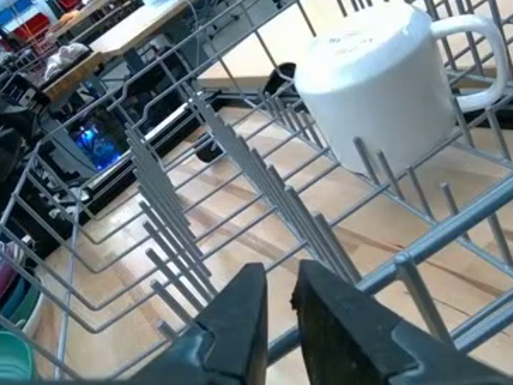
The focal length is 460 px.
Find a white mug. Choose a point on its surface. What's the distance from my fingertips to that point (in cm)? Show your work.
Where the fingertips would meet: at (284, 288), depth ≈ 10.9 cm
White mug: at (372, 88), depth ≈ 29.6 cm
Forward = object depth - fingertip depth = 29.6 - 10.9 = 18.7 cm
Right of the fingertips ≈ 7.5 cm
Down from the fingertips ≈ -9.8 cm
Total distance = √(forward² + right² + down²) = √(18.7² + 7.5² + (-9.8)²) = 22.4 cm
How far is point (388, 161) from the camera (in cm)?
33.1
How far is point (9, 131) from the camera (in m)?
0.51
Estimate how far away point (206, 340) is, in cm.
6.8
